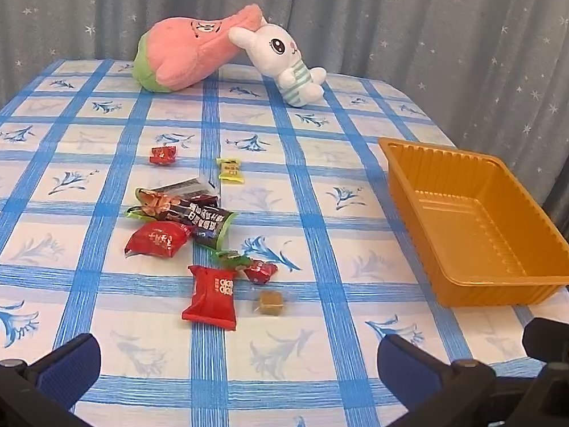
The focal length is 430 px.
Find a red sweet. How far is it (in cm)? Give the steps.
Location: (211, 302)
Edge pixels: (208, 324), (216, 268)
Span in the image = sqrt((216 - 208)**2 + (324 - 268)**2) = 57 px
True span ~ 4.9 cm
Distance from the camera = focal length * true span / span in the image = 430 * 4.9 / 57 = 37.0 cm
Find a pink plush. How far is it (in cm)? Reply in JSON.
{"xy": [182, 50], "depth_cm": 65.6}
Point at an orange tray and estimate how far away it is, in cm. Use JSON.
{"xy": [486, 245], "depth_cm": 49.3}
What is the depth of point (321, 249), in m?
0.453
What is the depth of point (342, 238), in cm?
47.1
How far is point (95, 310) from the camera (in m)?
0.356
